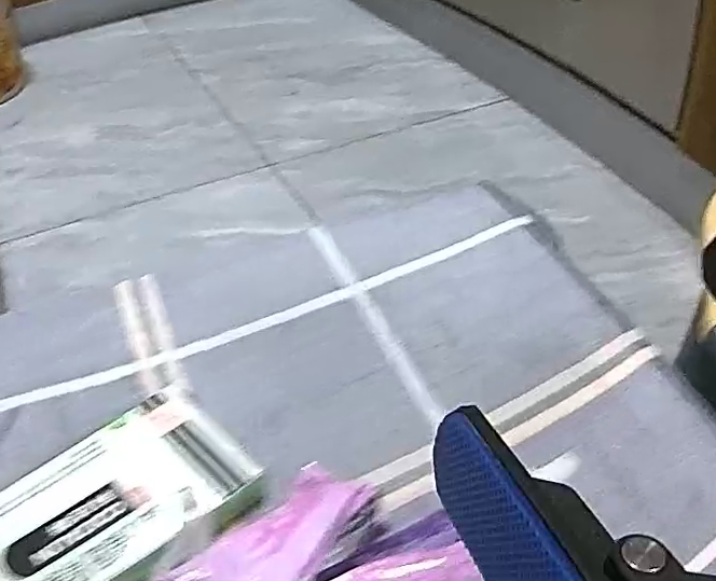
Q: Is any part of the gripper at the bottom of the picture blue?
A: Yes, its pad is blue.
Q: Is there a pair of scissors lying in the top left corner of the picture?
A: No, there are no scissors in the top left corner.
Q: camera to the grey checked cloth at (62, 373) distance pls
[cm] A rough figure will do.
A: 34 cm
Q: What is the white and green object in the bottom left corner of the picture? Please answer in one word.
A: Box
